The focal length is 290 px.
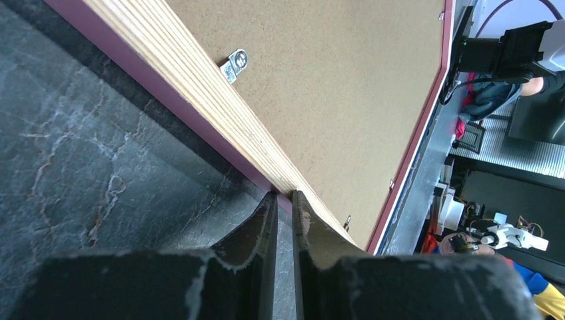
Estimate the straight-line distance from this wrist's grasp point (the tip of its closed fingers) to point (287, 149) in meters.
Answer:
0.03

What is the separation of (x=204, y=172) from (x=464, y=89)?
0.93m

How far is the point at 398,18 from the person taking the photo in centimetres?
24.8

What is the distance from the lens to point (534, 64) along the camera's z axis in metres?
0.45

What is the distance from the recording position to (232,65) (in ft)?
0.37

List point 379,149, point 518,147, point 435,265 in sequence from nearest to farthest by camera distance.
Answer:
point 435,265
point 379,149
point 518,147

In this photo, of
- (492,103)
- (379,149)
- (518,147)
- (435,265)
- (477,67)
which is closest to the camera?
(435,265)

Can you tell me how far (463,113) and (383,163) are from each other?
0.79 meters

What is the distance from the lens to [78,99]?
78mm

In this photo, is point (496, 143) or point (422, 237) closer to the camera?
point (422, 237)

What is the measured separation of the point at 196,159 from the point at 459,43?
1.909 feet

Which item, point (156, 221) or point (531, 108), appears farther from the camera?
point (531, 108)

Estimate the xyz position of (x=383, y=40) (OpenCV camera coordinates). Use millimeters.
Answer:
(78, -97, 231)

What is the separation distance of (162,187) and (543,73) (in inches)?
23.77

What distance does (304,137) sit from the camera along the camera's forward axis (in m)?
0.17

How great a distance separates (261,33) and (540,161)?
4.23 m

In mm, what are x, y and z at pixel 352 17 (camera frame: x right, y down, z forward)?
(41, -91, 182)

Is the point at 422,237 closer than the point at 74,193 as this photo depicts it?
No

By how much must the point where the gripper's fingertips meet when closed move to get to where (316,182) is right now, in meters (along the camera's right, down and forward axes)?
(0.022, -0.004, 0.048)

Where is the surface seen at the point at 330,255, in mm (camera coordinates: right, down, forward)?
(11, 23, 72)

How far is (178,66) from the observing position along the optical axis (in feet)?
0.26

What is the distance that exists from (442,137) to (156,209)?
767 mm

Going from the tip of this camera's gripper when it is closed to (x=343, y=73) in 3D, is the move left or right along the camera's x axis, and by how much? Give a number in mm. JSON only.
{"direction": "right", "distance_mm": 39}

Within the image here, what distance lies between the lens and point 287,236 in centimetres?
19.6

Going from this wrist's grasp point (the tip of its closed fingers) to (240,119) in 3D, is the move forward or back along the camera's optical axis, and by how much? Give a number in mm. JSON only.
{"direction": "back", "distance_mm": 45}

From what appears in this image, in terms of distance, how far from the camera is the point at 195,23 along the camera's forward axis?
9.7 cm

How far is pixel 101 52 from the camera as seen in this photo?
0.08 metres
